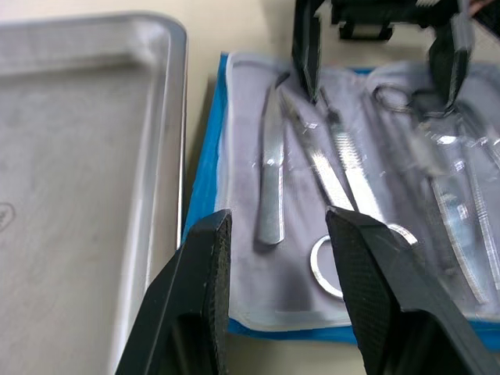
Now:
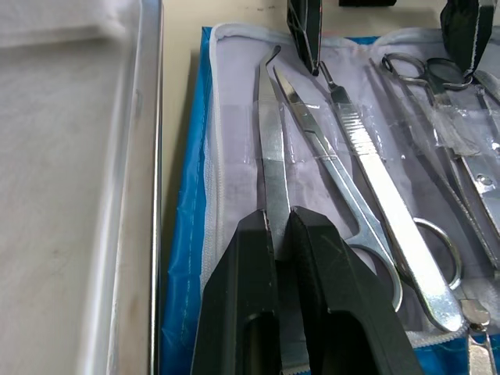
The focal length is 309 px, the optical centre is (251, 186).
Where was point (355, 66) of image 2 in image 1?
[351, 93]
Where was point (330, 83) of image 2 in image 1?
[328, 108]
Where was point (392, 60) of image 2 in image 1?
[383, 90]
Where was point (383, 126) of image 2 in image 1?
[369, 146]
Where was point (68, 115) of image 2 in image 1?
[104, 128]
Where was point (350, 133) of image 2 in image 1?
[341, 149]
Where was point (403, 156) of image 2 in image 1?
[384, 172]
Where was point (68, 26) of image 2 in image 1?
[105, 52]
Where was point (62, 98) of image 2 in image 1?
[99, 114]
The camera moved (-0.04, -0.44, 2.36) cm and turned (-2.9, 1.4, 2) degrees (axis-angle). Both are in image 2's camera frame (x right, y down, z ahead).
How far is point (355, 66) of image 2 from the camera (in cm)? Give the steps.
Same point in image 1: (351, 93)
Lens distortion: small
Without the rotation = (351, 93) rotated by (2.9, -1.4, -2) degrees = (341, 73)
Disparity in x = 341 - 355 = -14 px
Pixels from centre = 341 - 251 = 90 px
Depth = (focal length · move right - pixels from centre · move ahead) / disparity = (309 · (-0.04) - 90 · 2.36) / (-14) = (-12.36 - 212.4) / (-14) = -224.76 / (-14) = 16.1 cm
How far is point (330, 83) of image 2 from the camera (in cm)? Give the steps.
Same point in image 1: (328, 108)
Lens distortion: small
Without the rotation = (328, 108) rotated by (2.9, -1.4, -2) degrees = (318, 89)
Disparity in x = 318 - 330 = -12 px
Pixels from centre = 318 - 251 = 67 px
Depth = (focal length · move right - pixels from centre · move ahead) / disparity = (309 · (-0.04) - 67 · 2.36) / (-12) = (-12.36 - 158.12) / (-12) = -170.48 / (-12) = 14.2 cm
